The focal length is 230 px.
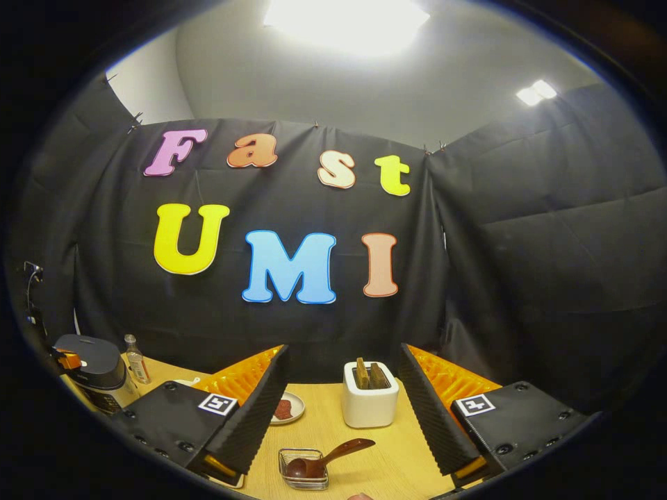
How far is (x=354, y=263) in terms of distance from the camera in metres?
0.940

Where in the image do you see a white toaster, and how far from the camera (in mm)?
[369,403], 375 mm

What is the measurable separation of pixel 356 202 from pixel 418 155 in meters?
0.680

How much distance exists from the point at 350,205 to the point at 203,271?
72.1 cm

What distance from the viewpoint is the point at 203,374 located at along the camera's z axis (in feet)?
2.032

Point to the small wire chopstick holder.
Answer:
(306,482)

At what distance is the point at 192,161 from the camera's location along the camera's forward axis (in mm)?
841

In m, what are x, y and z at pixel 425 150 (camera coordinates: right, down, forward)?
(0.615, -0.777, 1.279)

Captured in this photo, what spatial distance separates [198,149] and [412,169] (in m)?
1.211

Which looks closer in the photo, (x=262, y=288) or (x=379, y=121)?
(x=262, y=288)

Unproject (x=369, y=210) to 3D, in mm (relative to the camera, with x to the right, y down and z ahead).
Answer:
(168, -215, 1031)

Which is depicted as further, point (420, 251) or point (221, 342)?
point (420, 251)

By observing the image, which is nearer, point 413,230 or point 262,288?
point 262,288

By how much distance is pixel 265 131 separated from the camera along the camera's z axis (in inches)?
39.41

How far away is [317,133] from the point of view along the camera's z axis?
1.088 m

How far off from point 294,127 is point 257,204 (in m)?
0.597

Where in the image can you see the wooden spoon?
(331, 455)

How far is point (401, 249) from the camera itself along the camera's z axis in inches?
40.03

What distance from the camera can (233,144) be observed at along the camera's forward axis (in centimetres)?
92.9

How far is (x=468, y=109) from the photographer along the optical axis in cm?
133.2
